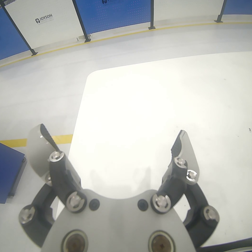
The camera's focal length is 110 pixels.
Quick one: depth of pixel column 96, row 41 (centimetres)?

259.2 centimeters

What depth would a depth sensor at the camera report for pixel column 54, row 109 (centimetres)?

147.7 centimeters

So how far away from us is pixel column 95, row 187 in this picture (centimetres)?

24.9 centimeters

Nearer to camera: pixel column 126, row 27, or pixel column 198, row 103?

pixel column 198, row 103

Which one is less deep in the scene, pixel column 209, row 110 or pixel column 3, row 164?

pixel column 209, row 110

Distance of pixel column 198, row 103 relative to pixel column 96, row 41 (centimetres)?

310.3 centimeters

